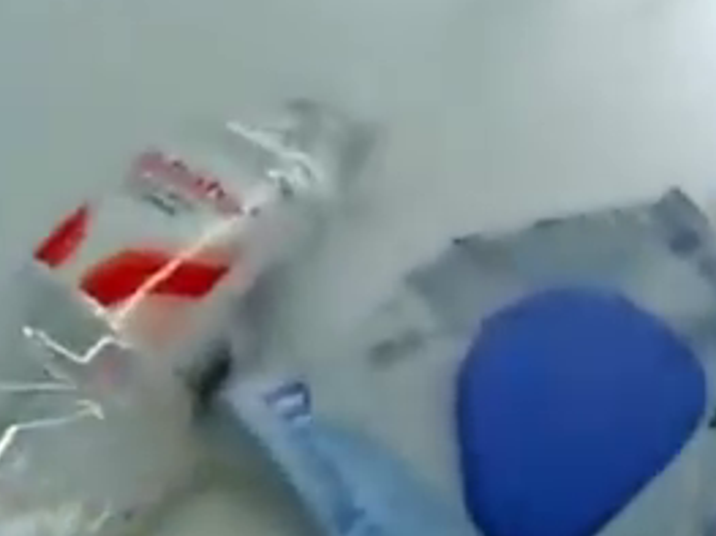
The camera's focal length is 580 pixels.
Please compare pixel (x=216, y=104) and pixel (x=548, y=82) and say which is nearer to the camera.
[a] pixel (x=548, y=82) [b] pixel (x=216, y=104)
[b] pixel (x=216, y=104)
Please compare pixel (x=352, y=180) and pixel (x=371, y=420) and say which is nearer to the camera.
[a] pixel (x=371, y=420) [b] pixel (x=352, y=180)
[a] pixel (x=371, y=420)
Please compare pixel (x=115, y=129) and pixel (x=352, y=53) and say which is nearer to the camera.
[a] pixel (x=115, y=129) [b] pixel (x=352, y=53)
[a] pixel (x=115, y=129)
